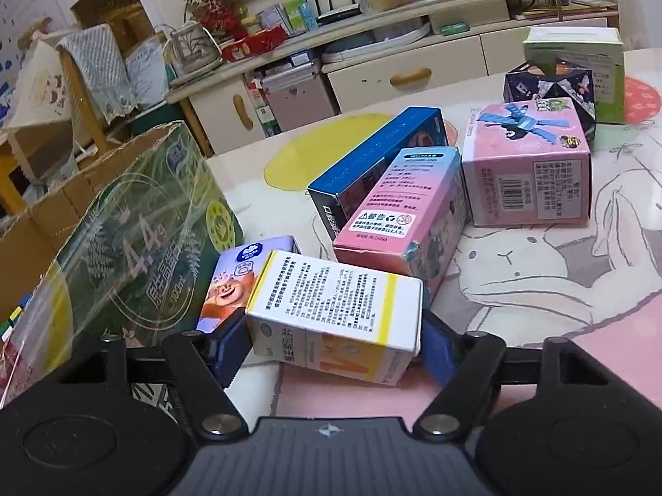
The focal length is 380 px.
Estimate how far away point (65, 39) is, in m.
0.987
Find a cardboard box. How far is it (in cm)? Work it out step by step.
Position in the image: (317, 314)
Endpoints: (249, 301), (419, 335)
Size in the image = √((419 − 249)² + (335 − 301)²) = 173 px
True size ≈ 5.4 cm
Depth = focal length × true size ÷ size in the image = 380 × 5.4 ÷ 173 = 11.9 cm
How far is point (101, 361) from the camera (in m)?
0.074
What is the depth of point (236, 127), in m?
1.337
